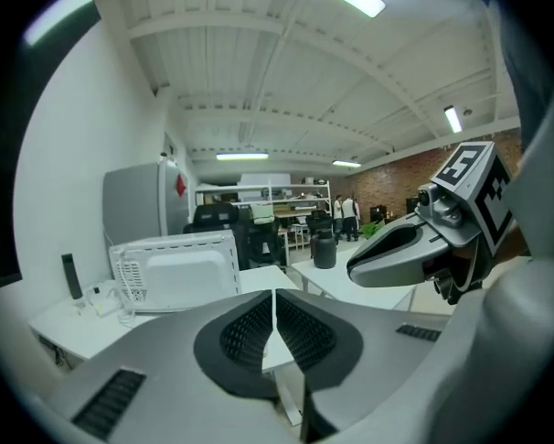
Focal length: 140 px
Query: Give me the range from the camera to the point at x=272, y=131.
Result: 2774 mm
Query: whats closer to the camera the point at x=368, y=300 or the point at x=244, y=251
Result: The point at x=368, y=300
Query: how far away is the point at x=183, y=299 from the camera in this shot
Result: 371 mm
Query: Which is at less depth: the point at x=192, y=224 or the point at x=184, y=276?
Result: The point at x=184, y=276
Query: How far does the point at x=383, y=125 lie from the point of view of this shot?
Result: 2362 mm
